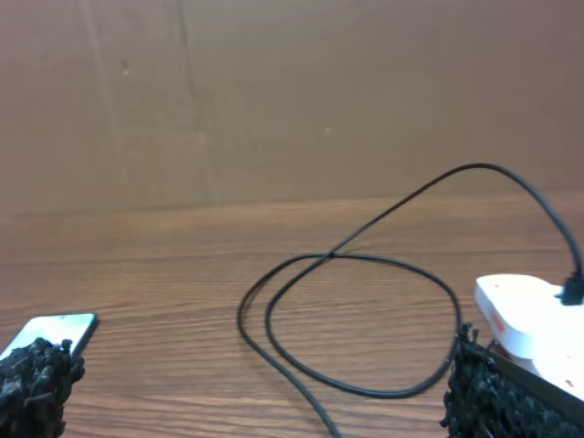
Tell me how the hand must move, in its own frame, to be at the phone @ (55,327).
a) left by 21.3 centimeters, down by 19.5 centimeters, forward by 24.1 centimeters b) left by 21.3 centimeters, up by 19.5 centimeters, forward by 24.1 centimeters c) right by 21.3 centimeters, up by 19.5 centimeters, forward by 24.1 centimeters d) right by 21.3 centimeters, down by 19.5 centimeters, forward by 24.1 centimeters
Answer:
a)
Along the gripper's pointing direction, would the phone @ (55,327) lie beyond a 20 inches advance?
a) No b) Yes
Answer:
a)
